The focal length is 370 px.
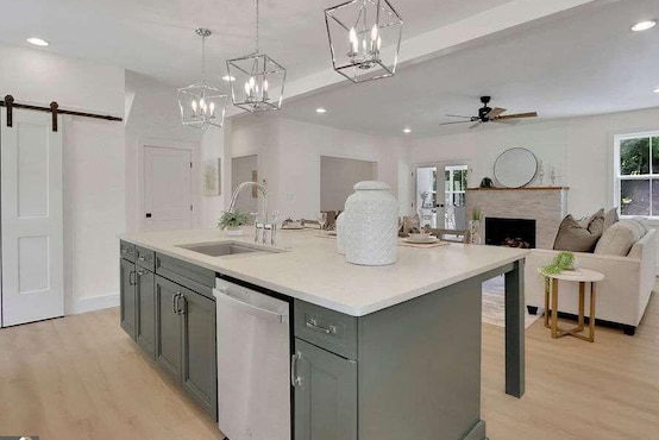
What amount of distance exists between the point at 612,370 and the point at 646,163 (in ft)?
14.9

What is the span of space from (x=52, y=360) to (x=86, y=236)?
60.5 inches

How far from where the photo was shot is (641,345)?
2823 mm

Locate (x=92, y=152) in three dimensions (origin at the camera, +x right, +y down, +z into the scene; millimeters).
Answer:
(-2491, -714, 3936)

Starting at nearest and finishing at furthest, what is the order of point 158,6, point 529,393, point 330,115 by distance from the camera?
point 529,393 → point 158,6 → point 330,115

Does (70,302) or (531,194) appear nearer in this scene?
(70,302)

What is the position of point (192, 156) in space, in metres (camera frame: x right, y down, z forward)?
(-2.03, -0.95, 5.48)

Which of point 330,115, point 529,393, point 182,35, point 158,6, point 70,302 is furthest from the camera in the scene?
point 330,115

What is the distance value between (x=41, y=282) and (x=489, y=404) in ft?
13.2

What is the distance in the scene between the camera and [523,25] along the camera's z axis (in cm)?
244

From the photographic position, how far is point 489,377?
7.92ft

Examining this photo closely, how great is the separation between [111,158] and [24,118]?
783 mm

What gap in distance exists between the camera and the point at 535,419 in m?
1.95

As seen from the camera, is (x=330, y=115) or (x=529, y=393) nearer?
(x=529, y=393)

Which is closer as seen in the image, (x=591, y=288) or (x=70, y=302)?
(x=591, y=288)

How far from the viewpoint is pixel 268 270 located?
5.09 feet

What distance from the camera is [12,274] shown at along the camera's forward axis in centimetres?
350

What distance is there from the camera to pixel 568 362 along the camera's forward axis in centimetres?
258

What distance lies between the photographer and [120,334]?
3273 millimetres

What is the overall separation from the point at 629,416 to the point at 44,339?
417cm

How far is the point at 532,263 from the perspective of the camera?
138 inches

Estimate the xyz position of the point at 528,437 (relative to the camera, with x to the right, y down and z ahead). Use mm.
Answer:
(992, 1075, 1815)

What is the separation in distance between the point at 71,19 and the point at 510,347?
3.93m
